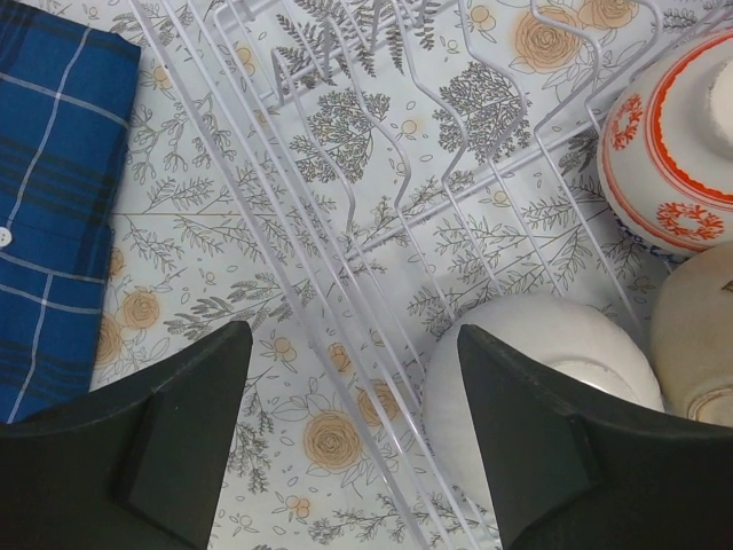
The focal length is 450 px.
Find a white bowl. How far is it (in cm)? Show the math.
Pixel: (665, 148)
Edges: (665, 57), (665, 249)
Apparent size = 249 - 57 = 192 px
True size: about 9.0 cm
Depth = focal length * true size / apparent size = 450 * 9.0 / 192 = 21.1 cm
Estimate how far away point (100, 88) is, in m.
0.28
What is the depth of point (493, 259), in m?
0.28
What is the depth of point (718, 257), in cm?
19.7
